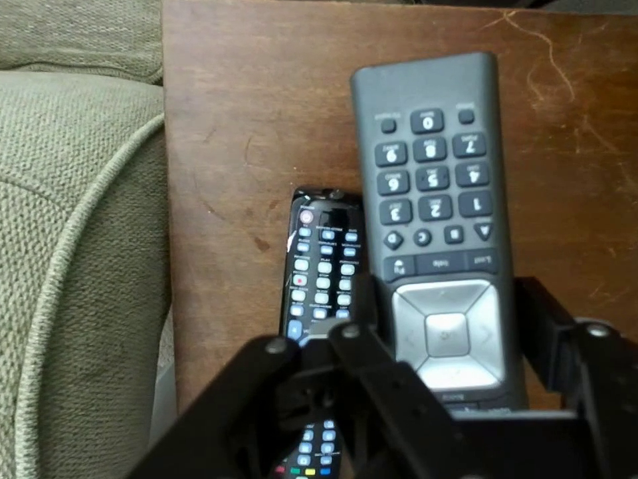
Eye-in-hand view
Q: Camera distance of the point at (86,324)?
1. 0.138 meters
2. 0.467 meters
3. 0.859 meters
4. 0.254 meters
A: 4.
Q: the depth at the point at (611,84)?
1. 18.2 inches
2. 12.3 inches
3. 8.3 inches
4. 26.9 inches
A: 2.
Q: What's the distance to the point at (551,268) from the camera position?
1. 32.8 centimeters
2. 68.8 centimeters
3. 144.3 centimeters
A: 1.
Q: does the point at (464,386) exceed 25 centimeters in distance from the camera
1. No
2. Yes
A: 1.
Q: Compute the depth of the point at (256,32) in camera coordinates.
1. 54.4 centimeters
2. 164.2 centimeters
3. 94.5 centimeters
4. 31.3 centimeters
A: 4.
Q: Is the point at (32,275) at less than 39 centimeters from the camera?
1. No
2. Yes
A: 2.
